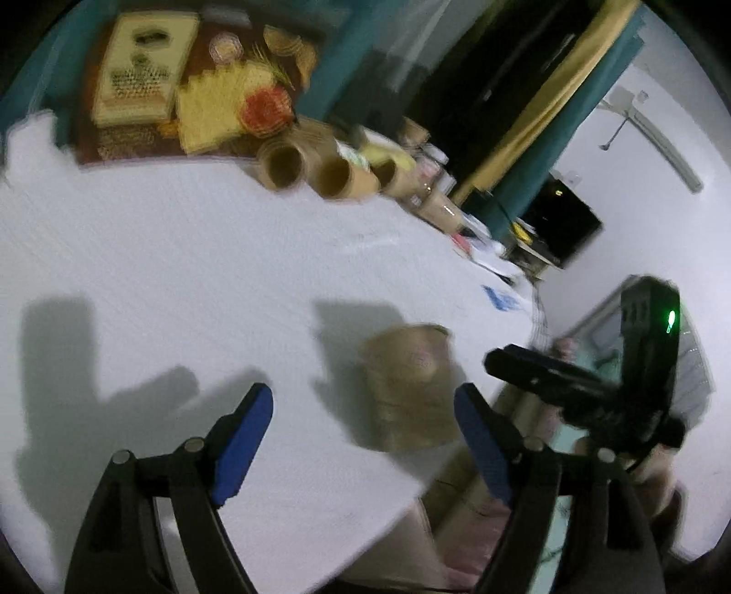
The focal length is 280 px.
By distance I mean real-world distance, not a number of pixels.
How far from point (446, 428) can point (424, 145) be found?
0.66 meters

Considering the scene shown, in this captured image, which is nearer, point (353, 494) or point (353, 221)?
point (353, 494)

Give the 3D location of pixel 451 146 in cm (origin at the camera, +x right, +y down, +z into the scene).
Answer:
(37.9, -70.0, 100.1)

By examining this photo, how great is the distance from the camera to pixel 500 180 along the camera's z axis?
0.98m

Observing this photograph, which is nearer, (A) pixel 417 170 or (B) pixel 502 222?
(A) pixel 417 170

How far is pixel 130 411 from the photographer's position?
0.12 m

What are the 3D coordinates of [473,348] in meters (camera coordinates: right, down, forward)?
(0.145, 0.048, 0.343)

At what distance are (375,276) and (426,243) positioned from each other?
0.600 feet

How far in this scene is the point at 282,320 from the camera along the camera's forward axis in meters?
0.23

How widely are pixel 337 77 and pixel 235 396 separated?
56.4 centimetres

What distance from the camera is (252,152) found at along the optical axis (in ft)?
1.23

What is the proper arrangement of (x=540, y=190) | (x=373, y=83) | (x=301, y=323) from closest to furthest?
(x=301, y=323)
(x=373, y=83)
(x=540, y=190)

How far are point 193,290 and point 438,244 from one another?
0.41m

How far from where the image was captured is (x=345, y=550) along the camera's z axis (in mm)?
135

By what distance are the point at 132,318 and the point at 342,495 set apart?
198mm

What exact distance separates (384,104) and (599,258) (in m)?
1.76

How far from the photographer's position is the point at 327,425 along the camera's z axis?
191 millimetres

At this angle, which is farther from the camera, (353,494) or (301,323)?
(301,323)

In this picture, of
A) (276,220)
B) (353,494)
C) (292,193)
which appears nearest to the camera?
(353,494)

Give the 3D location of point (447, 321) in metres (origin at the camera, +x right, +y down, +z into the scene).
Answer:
(0.109, 0.013, 0.350)

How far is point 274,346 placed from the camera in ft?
0.69

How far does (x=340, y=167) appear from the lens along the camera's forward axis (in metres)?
0.39

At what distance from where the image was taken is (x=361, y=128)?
48.1 centimetres
